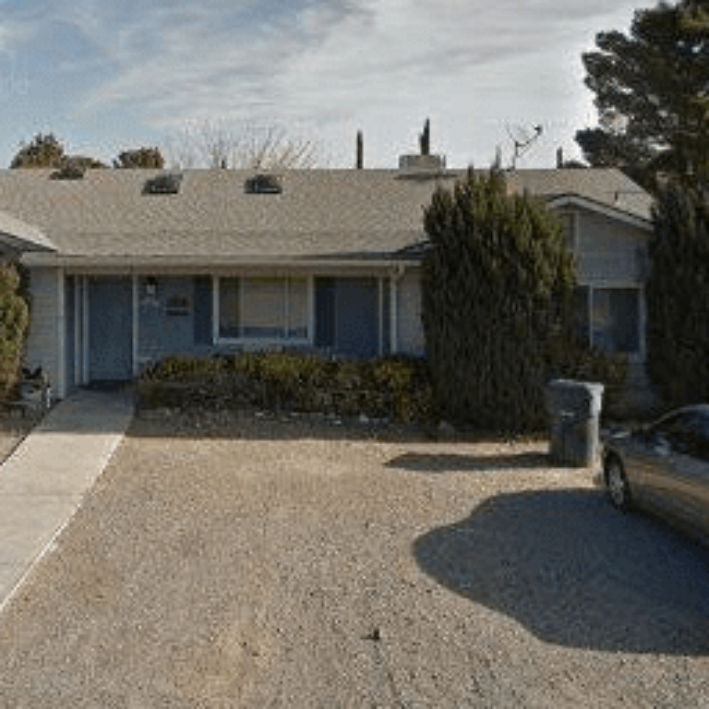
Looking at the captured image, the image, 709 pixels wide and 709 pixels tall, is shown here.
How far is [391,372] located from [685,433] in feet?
21.6

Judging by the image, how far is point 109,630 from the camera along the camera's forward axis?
7275 mm

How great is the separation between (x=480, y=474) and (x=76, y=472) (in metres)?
5.65

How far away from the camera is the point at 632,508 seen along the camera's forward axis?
35.9 feet

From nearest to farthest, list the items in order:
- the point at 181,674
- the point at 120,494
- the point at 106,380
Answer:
the point at 181,674
the point at 120,494
the point at 106,380

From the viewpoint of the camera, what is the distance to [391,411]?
15927 millimetres

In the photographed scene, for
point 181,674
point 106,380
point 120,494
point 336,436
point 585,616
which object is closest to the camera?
point 181,674

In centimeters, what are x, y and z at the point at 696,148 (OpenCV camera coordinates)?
(1026, -655, 2752)

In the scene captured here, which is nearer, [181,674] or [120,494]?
[181,674]

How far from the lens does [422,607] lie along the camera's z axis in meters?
8.15

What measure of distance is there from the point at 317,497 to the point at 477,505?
196 centimetres

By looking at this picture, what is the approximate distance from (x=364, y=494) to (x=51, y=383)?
294 inches

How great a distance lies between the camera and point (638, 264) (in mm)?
17859

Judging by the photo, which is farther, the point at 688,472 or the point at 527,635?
the point at 688,472

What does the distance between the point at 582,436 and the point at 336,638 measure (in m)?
6.94

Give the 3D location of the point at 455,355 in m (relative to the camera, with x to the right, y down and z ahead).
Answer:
(1.59, -0.08, 15.19)

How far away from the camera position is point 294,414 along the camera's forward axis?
1605 cm

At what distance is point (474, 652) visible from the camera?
736 centimetres

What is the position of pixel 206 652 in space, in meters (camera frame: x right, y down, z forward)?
(-1.23, 2.28, 7.05)

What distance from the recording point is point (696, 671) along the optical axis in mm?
7341

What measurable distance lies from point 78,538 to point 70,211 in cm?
1142

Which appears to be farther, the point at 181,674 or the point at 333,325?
the point at 333,325

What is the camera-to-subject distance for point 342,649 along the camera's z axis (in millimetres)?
7250
